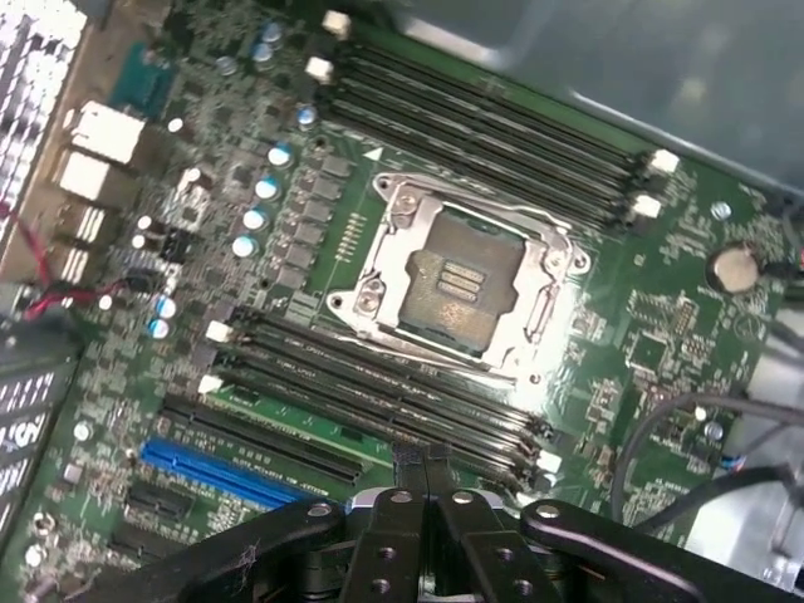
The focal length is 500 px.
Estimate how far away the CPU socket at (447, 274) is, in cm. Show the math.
Actual size: about 8.3 cm
Endpoints: (372, 248), (551, 311)
Apparent size = sqrt((551 - 372)^2 + (311 - 248)^2) = 190 px
Distance from the camera = focal length * actual size / apparent size = 500 * 8.3 / 190 = 21.8 cm
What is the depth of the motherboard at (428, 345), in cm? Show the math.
Actual size: about 27.6 cm
Endpoints: (103, 293), (720, 393)
Apparent size = sqrt((720 - 103)^2 + (393 - 293)^2) = 625 px
Distance from the camera = focal length * actual size / apparent size = 500 * 27.6 / 625 = 22.1 cm
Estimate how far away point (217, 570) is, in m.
0.080
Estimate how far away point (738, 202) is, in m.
0.226
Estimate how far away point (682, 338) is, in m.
0.225
